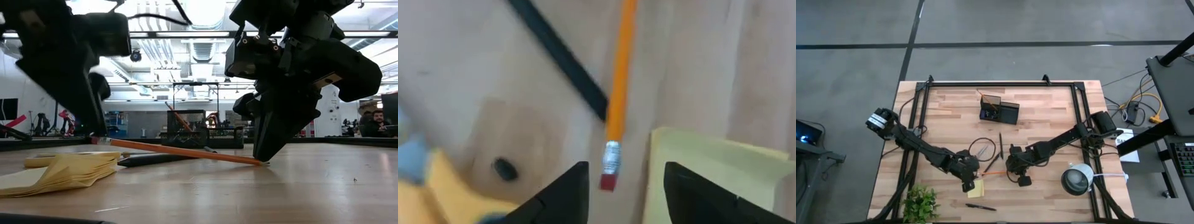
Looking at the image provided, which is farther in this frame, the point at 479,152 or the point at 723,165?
the point at 723,165

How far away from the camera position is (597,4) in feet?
0.54

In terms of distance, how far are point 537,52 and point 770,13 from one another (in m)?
0.16

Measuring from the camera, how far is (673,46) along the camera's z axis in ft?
0.55

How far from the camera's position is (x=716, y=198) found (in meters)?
0.07

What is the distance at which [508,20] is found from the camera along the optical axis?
0.15m

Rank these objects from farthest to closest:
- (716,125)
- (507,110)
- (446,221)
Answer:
1. (716,125)
2. (507,110)
3. (446,221)

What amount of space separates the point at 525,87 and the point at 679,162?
0.307 feet

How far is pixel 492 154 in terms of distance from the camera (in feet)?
0.44

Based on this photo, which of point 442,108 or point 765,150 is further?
point 765,150

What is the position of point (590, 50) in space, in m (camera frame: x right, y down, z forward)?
(-0.004, -0.034, 0.156)

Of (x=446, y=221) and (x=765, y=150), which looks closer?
(x=446, y=221)

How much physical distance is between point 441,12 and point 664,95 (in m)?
0.13

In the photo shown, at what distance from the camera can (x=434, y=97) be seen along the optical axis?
13.4 cm

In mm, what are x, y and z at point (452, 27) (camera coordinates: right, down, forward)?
(-73, -43, 143)

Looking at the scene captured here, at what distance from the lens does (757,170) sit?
164 millimetres

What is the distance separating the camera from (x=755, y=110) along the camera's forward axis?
0.566 feet

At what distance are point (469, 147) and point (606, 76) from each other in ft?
0.26

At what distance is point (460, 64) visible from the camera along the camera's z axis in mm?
140

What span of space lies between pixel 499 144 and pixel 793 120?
7.24 inches

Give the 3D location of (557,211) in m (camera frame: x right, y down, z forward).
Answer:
(-0.009, 0.024, 0.065)

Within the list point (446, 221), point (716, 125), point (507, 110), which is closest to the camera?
point (446, 221)

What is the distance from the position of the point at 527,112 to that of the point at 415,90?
0.05 metres
